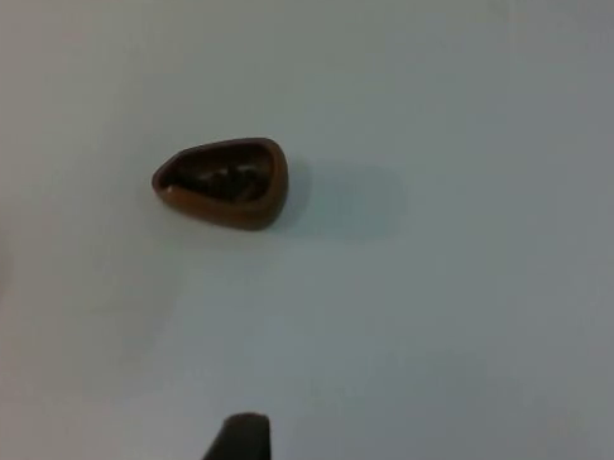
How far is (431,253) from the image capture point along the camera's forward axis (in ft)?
1.669

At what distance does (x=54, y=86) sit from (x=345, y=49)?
0.245m

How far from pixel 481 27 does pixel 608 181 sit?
0.203 m

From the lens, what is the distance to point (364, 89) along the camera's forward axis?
0.629 m

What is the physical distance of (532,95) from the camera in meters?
0.613

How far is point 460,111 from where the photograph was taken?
604 mm

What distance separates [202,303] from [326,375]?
0.096 meters

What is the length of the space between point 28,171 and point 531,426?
1.301 ft

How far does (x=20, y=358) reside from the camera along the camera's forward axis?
467mm

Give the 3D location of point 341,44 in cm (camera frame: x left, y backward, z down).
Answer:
(-3.0, -67.2, -16.0)

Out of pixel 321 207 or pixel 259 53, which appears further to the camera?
pixel 259 53

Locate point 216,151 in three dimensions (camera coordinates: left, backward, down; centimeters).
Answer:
(6.5, -55.3, -5.7)

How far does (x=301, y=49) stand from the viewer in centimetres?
66.8

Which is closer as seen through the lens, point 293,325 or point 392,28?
point 293,325

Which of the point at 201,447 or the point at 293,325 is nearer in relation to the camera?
the point at 201,447

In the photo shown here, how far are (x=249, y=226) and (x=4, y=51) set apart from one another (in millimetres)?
317

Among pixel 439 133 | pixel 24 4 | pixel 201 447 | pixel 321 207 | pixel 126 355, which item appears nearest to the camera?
pixel 201 447

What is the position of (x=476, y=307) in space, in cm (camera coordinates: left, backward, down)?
(-10.5, -47.7, 4.8)

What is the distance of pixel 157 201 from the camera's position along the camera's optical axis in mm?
553

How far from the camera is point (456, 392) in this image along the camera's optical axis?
43.8 cm

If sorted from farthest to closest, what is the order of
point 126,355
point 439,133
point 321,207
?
point 439,133 → point 321,207 → point 126,355

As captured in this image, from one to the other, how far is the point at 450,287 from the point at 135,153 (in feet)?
0.855

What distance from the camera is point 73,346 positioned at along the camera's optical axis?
0.472 m
